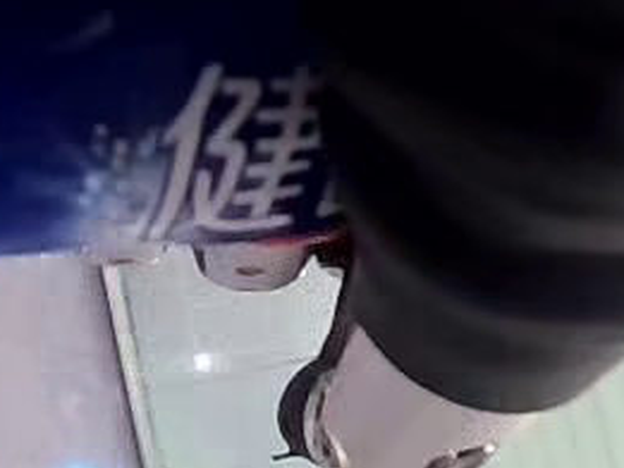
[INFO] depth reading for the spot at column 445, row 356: 9.6 cm.
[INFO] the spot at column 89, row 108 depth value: 7.1 cm.
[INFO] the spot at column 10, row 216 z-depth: 7.5 cm.
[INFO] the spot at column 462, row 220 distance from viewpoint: 7.2 cm.
